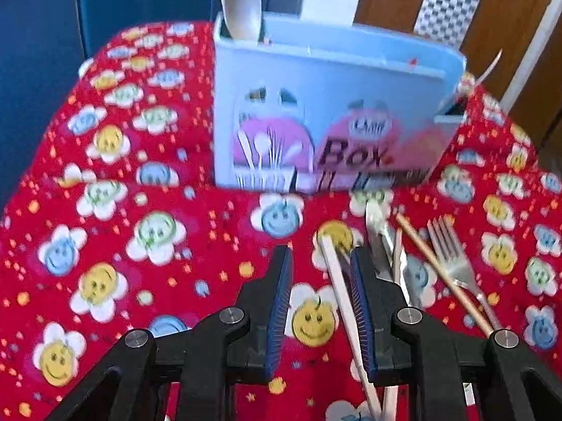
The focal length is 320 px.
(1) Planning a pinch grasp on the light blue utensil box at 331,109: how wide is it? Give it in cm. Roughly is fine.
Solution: around 12 centimeters
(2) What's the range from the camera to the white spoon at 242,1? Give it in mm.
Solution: around 179 millimeters
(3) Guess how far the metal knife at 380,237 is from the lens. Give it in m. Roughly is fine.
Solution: around 0.21 meters
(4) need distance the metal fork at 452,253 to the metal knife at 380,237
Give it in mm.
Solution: around 59 millimeters
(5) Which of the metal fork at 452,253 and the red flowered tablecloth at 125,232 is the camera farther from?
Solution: the metal fork
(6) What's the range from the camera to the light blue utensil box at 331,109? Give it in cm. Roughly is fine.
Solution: around 19 centimeters
